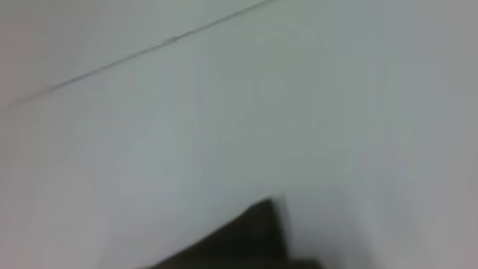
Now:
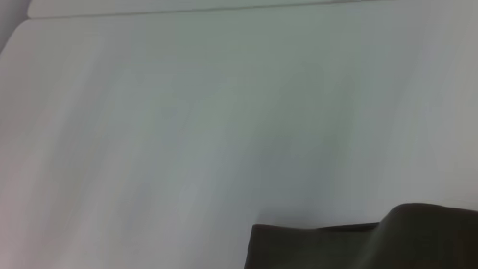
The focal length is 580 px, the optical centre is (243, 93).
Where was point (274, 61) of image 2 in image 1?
[5, 166]
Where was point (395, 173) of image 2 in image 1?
[115, 236]
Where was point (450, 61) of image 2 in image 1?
[140, 117]
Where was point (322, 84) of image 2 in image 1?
[47, 174]
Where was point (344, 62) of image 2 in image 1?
[62, 147]
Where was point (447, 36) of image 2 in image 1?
[135, 97]
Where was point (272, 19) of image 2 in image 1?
out of view
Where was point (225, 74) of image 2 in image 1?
out of view
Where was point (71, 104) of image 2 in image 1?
out of view
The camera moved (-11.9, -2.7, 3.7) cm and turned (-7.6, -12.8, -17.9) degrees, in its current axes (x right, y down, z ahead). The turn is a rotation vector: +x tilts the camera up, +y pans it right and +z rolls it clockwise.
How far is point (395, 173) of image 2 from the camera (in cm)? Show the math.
In image 1: (115, 236)
Lens distortion: small
With the camera's turn undone = (115, 236) rotated by (7.6, 12.8, 17.9) degrees = (222, 130)
Parallax in x = 222 - 395 = -173 px
Pixels from centre = 222 - 243 = -21 px
Depth = (focal length × move right - pixels from centre × move ahead) / parallax = (580 × (-11.9) - (-21) × 3.7) / (-173) = (-6902 - (-77.7)) / (-173) = -6824.3 / (-173) = 39.4 cm
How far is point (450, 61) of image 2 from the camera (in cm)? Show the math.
In image 1: (140, 117)
Lens distortion: small
With the camera's turn undone = (140, 117) rotated by (7.6, 12.8, 17.9) degrees = (278, 29)
Parallax in x = 278 - 450 = -172 px
Pixels from centre = 278 - 243 = 35 px
Depth = (focal length × move right - pixels from centre × move ahead) / parallax = (580 × (-11.9) - 35 × 3.7) / (-172) = (-6902 - 129.5) / (-172) = -7031.5 / (-172) = 40.9 cm
